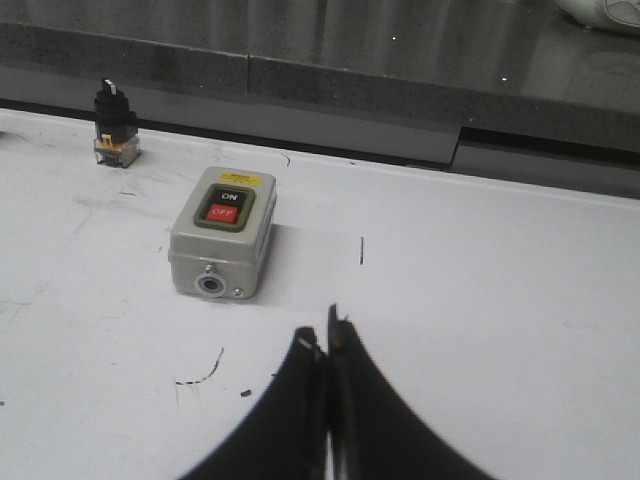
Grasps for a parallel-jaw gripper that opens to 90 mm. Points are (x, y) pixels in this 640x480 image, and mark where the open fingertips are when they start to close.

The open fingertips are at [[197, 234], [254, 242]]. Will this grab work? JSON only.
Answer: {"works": false, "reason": "too_narrow"}

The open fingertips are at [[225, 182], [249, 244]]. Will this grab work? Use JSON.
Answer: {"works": false, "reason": "finger_hits_object"}

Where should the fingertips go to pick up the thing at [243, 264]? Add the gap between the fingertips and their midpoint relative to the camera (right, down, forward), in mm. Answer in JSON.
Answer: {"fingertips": [[172, 222], [285, 235]], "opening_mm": 83, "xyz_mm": [-69, 0, 357]}

